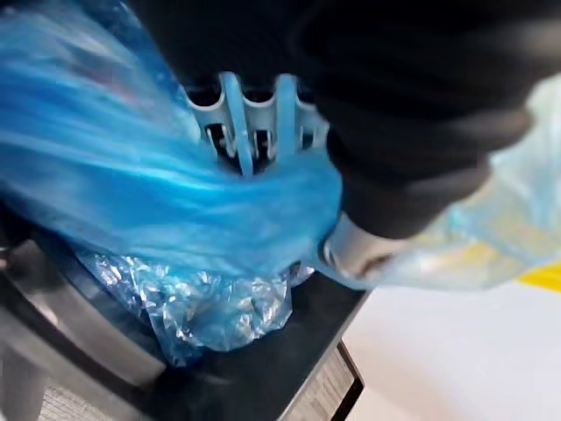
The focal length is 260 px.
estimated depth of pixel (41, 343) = 13.3 cm.
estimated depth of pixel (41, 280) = 13.0 cm.
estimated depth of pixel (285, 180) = 11.8 cm.
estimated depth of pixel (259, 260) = 14.2 cm.
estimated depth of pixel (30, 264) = 12.6 cm.
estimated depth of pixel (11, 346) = 12.5 cm.
